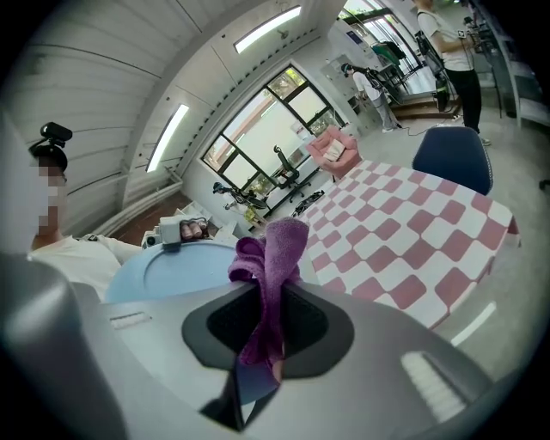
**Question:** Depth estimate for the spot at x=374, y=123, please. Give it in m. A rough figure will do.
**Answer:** 2.09

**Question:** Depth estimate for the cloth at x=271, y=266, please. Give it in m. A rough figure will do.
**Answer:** 0.10

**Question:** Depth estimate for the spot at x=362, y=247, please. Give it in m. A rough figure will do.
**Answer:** 0.39

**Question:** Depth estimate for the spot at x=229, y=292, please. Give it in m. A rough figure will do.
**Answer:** 0.07

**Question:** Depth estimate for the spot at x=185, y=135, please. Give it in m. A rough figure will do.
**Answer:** 2.40

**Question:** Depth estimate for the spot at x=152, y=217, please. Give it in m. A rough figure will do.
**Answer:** 2.42

